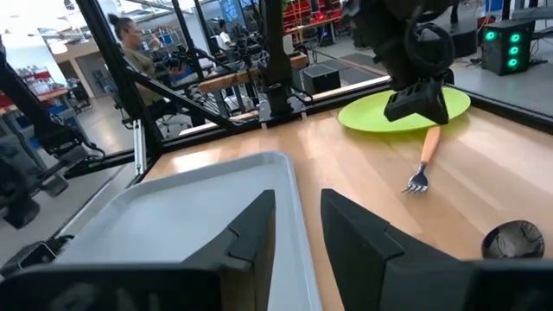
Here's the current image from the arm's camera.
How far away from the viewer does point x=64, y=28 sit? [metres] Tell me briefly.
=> The depth of point x=64, y=28 is 4.278 metres.
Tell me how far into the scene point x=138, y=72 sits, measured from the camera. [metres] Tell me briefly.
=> The distance from the camera to point x=138, y=72 is 0.706 metres.
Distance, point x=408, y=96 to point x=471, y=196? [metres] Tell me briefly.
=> Measured point to point, point x=408, y=96 and point x=471, y=196 are 0.138 metres apart.
